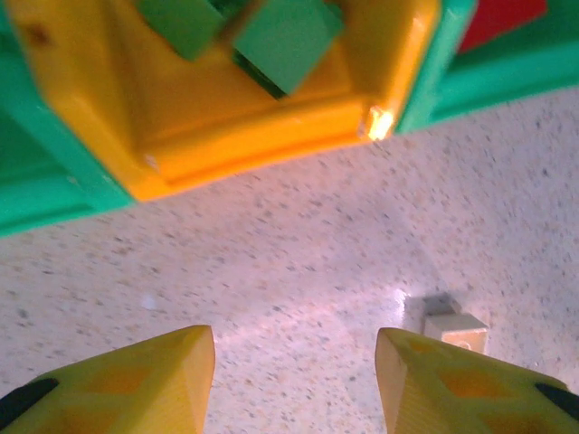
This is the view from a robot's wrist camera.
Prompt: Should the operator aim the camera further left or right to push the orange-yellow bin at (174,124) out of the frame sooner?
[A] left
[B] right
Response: B

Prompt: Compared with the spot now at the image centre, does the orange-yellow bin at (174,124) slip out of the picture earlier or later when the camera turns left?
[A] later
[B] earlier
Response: A

